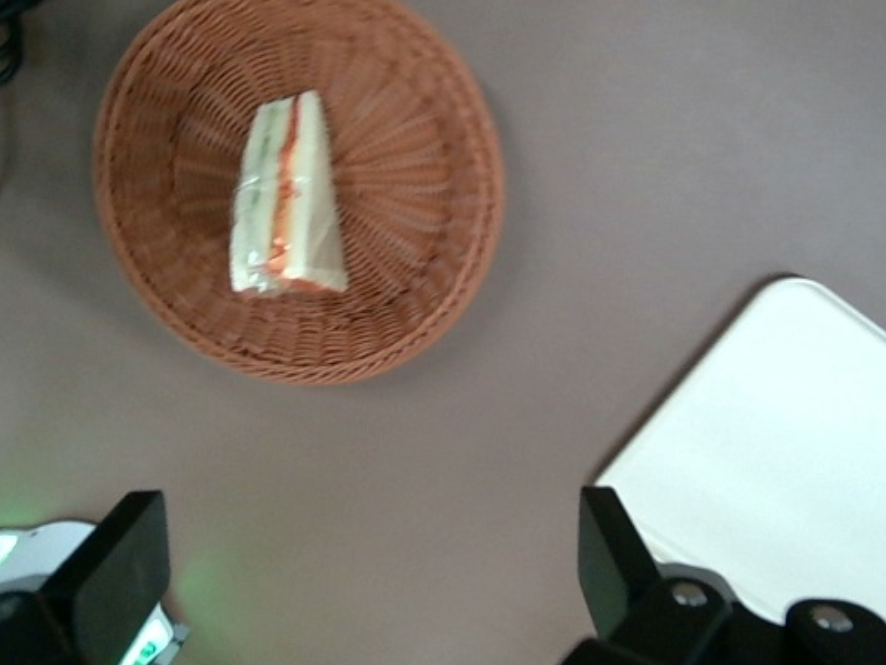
Q: If the sandwich were pushed to the right in the image, would it end up nearer the photo's centre? Return JSON.
A: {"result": "yes"}
Q: With x increasing rightward, is the step dx from the sandwich to the image centre positive? Return JSON.
A: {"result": "yes"}
